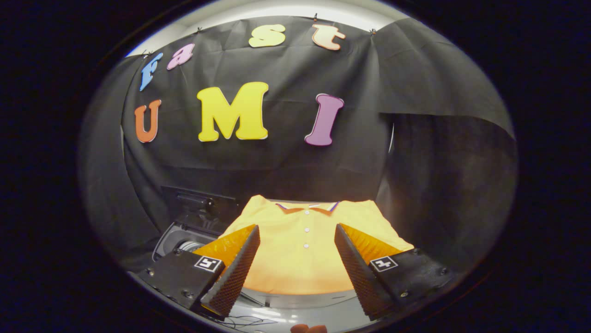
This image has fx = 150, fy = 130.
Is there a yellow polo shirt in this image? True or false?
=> True
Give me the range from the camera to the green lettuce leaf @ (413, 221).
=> No green lettuce leaf visible
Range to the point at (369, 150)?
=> ~65.9 cm
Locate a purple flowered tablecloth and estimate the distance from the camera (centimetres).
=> Not in frame
